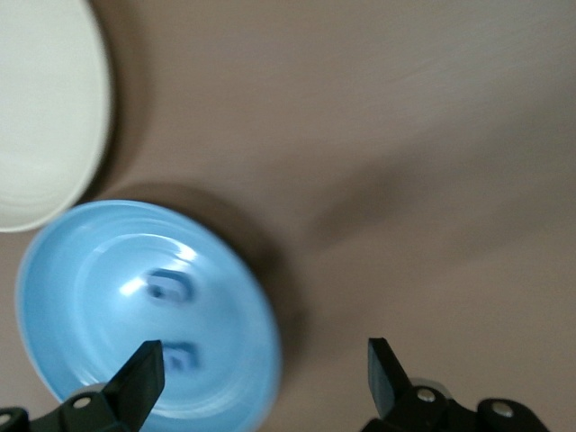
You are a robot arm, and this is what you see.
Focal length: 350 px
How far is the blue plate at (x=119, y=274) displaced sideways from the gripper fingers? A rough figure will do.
left: 11 cm
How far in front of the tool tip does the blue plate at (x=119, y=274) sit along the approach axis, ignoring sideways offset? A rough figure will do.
9 cm
